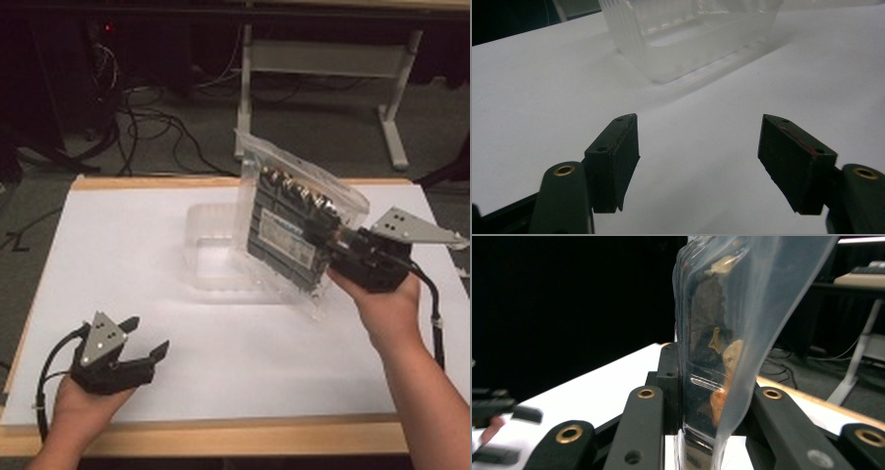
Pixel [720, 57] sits 11 inches from the camera.
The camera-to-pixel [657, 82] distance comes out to 10 inches.
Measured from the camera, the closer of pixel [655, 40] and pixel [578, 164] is pixel [578, 164].
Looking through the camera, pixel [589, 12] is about 62 inches away.
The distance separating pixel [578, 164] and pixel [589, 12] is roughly 71 inches.
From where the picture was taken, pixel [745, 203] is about 6 inches away.
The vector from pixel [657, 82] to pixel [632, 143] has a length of 7 inches.
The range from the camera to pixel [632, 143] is 4 inches.
